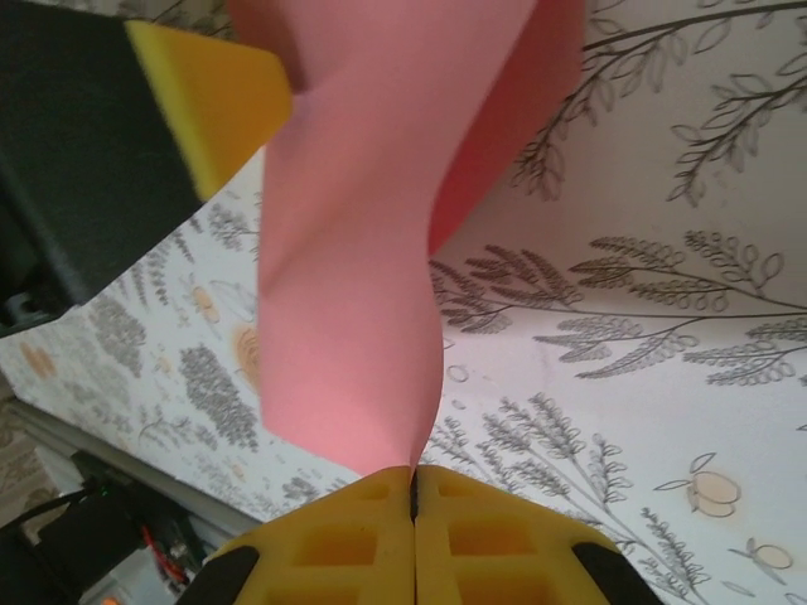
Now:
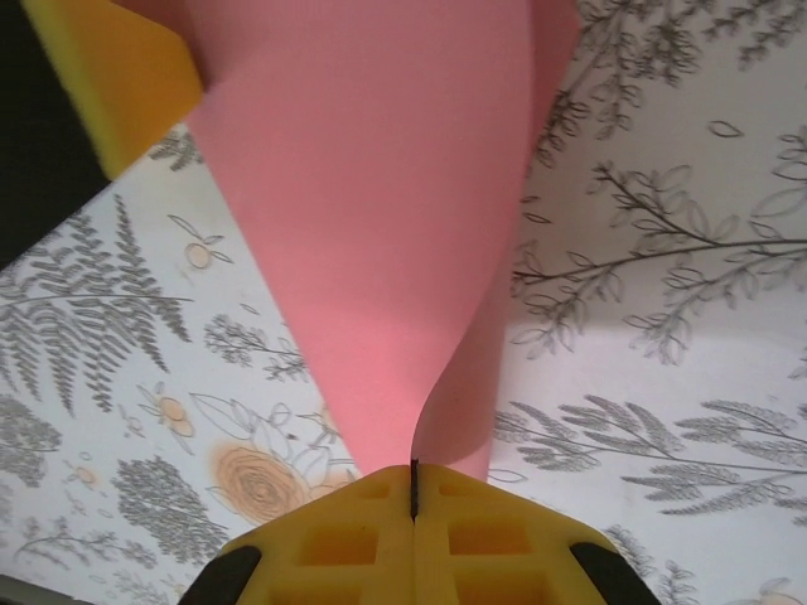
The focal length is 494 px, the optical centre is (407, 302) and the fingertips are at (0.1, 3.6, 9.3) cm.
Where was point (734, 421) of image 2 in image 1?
[625, 261]
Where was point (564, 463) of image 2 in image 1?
[482, 324]
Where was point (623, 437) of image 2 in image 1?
[527, 290]
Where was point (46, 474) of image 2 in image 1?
[142, 365]
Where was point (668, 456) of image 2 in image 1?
[571, 309]
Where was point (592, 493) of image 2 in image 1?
[512, 358]
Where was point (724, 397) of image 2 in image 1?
[610, 233]
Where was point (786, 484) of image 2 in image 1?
[690, 334]
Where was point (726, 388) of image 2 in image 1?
[610, 222]
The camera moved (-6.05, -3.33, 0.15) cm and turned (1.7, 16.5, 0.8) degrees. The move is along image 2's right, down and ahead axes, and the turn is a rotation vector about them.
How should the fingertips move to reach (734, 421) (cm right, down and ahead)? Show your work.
In image 1: (625, 261)
Lens distortion: small
Without the rotation = (625, 261) rotated by (-1.7, -16.5, -0.8) degrees = (470, 277)
Parallax in x = 470 - 734 = -264 px
Pixels from centre = 470 - 407 = 63 px
Depth = (focal length · move right - pixels from centre · move ahead) / parallax = (494 · (-6.05) - 63 · 0.15) / (-264) = (-2988.7 - 9.45) / (-264) = -2998.15 / (-264) = 11.4 cm
Right of the camera ≈ 7.7 cm
Down from the camera ≈ 2.8 cm
Offset = (right, down, depth) - fingertips = (7.7, 2.8, 11.4) - (0.1, 3.6, 9.3) = (7.6, -0.8, 2.1) cm
Between the fingers? no
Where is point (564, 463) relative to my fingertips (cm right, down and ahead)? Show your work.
In image 1: (482, 324)
Lens distortion: small
Without the rotation = (482, 324) rotated by (-1.7, -16.5, -0.8) degrees = (339, 339)
Parallax in x = 339 - 564 = -225 px
Pixels from centre = 339 - 407 = -68 px
Depth = (focal length · move right - pixels from centre · move ahead) / parallax = (494 · (-6.05) - (-68) · 0.15) / (-225) = (-2988.7 - (-10.2)) / (-225) = -2978.5 / (-225) = 13.2 cm
Right of the camera = (x - centre x) · depth / focal length = (564 - 407) · 13.2 / 494 = 4.2 cm
Down from the camera = (y - centre y) · depth / focal length = (463 - 302) · 13.2 / 494 = 4.3 cm
Offset = (right, down, depth) - fingertips = (4.2, 4.3, 13.2) - (0.1, 3.6, 9.3) = (4.1, 0.7, 3.9) cm
Between the fingers? no
